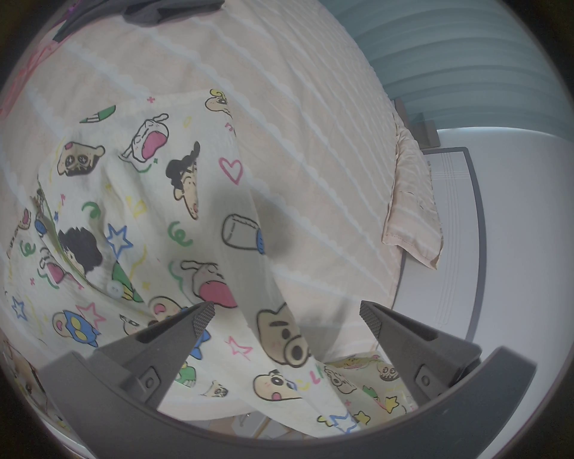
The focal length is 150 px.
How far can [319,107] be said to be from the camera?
23.9cm

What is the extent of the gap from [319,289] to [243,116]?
28.6 centimetres

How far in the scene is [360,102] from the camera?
36.0cm

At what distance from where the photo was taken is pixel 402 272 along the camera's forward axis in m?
0.67

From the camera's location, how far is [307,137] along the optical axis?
0.732 feet

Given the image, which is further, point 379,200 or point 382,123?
point 382,123

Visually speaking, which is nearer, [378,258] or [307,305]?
[307,305]

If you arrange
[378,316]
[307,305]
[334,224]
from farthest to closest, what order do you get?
[334,224] → [307,305] → [378,316]

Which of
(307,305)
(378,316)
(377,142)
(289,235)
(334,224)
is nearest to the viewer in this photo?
(378,316)

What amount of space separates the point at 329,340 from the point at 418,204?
594 mm

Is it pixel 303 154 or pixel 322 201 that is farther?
pixel 322 201

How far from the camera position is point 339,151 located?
28.1 centimetres

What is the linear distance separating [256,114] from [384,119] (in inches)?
26.50

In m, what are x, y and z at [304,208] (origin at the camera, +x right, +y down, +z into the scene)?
(0.028, -0.032, 0.228)

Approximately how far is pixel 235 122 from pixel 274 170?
0.07 metres

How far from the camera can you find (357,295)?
37.8 cm

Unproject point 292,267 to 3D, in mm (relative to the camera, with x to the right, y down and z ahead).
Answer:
(9, 55, 220)

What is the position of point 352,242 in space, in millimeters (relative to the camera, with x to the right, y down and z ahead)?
(146, 28, 328)

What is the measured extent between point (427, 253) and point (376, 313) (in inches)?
30.03

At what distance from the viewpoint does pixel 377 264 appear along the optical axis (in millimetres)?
461

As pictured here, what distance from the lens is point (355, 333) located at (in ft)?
1.39

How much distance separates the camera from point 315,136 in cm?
23.4

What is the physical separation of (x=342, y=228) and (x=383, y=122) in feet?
1.85
